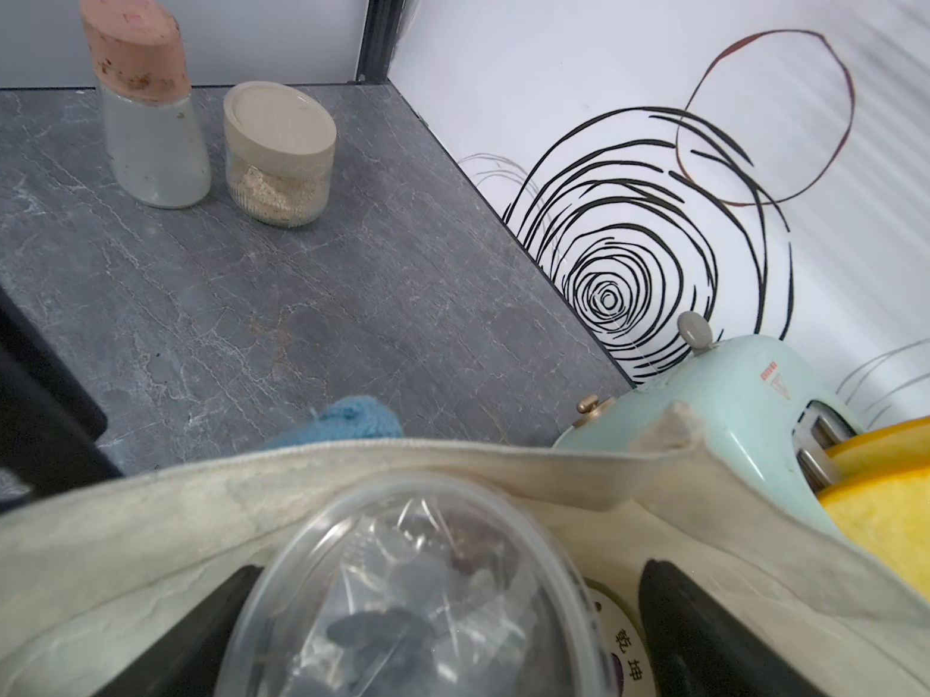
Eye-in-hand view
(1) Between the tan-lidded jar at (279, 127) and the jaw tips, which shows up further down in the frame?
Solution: the jaw tips
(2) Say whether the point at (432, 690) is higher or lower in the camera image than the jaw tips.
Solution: lower
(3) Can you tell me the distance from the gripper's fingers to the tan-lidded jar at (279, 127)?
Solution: approx. 32.8 cm
